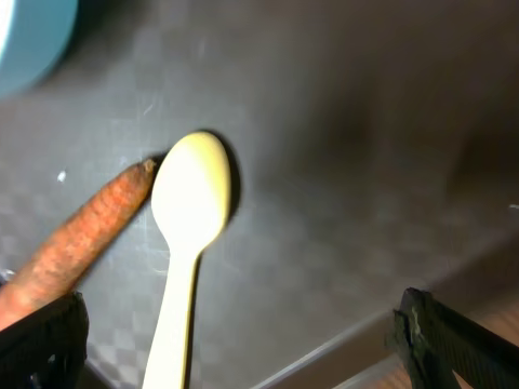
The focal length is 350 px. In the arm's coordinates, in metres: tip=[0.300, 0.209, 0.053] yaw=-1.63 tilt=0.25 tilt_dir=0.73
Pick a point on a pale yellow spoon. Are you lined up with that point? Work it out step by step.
Pale yellow spoon: pixel (191, 182)
Going straight down, the gripper lands at: (261, 238)
Offset right in the image ≈ -0.031 m
Offset up in the image ≈ 0.025 m
Image right, in the arm's axes = (cos(yaw), sin(yaw)) = (cos(-1.63), sin(-1.63)) = (-0.059, -0.998)
Image up, in the arm's axes = (-sin(yaw), cos(yaw)) = (0.998, -0.059)
Move = offset right * image right + offset up * image up = -0.031 * (-0.059, -0.998) + 0.025 * (0.998, -0.059) = (0.027, 0.029) m
New position = tip + move = (0.300, 0.209) + (0.027, 0.029) = (0.327, 0.238) m
Length of the move = sqrt(0.027^2 + 0.029^2) = 0.040 m
Lined up (within 0.02 m)? 0.040 >= 0.02, so no
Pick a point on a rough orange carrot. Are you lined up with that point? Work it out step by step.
Rough orange carrot: pixel (48, 276)
Going straight down, the gripper lands at: (261, 238)
Offset right in the image ≈ -0.099 m
Offset up in the image ≈ -0.021 m
Image right, in the arm's axes = (cos(yaw), sin(yaw)) = (cos(-1.63), sin(-1.63)) = (-0.059, -0.998)
Image up, in the arm's axes = (-sin(yaw), cos(yaw)) = (0.998, -0.059)
Move = offset right * image right + offset up * image up = -0.099 * (-0.059, -0.998) + (-0.021) * (0.998, -0.059) = (-0.015, 0.100) m
New position = tip + move = (0.300, 0.209) + (-0.015, 0.100) = (0.285, 0.309) m
Length of the move = sqrt((-0.015)^2 + 0.100^2) = 0.101 m
Lined up (within 0.02 m)? 0.101 >= 0.02, so no
